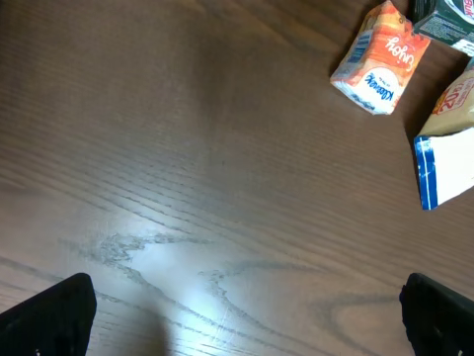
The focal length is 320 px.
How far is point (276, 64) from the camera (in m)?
0.269
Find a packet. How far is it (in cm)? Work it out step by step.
Position in the image: (371, 77)
Edge pixels: (353, 41), (411, 74)
Apparent size = √((411 - 353)² + (74 - 41)²) = 67 px
Physical size ≈ 5.2 cm
Depth = focal length · physical size / apparent size = 320 · 5.2 / 67 = 24.8 cm
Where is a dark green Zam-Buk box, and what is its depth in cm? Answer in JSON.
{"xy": [458, 23], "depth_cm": 23.8}
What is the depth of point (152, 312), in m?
0.291
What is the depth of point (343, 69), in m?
0.260
